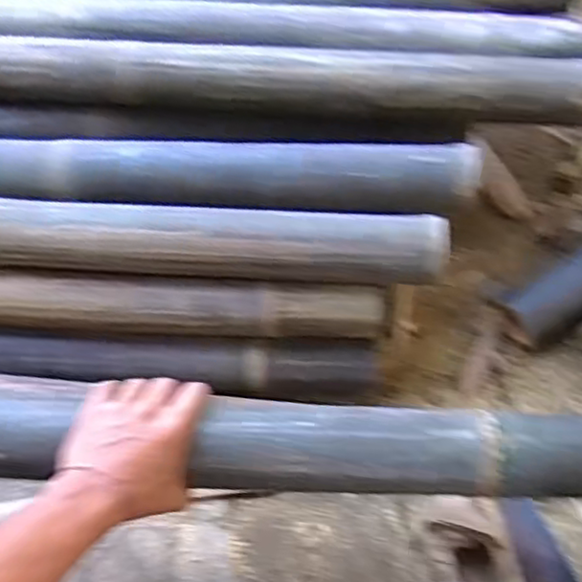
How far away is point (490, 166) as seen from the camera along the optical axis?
3.308ft

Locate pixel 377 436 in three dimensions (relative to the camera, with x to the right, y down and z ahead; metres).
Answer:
(0.072, 0.123, 0.558)

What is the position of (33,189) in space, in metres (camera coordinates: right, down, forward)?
(-0.308, -0.115, 0.862)

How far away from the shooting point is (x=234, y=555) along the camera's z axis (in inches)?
29.54

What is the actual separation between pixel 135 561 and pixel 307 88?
0.58 m

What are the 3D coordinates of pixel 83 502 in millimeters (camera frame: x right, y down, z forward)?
(-140, 144, 454)

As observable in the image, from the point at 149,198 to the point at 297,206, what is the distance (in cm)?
18.0

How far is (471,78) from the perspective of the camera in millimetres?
801

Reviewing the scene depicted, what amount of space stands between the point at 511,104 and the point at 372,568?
21.33 inches

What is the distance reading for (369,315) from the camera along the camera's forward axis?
80.0 centimetres

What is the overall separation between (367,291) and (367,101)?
22.5 cm

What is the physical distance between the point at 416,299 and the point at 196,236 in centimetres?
34.5

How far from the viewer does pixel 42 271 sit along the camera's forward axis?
0.82 meters

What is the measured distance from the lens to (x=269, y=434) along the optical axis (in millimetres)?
545

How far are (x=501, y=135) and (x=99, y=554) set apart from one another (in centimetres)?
78.4

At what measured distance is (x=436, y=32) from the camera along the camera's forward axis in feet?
2.83

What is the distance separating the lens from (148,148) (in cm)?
82.4

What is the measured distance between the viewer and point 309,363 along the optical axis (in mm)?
846
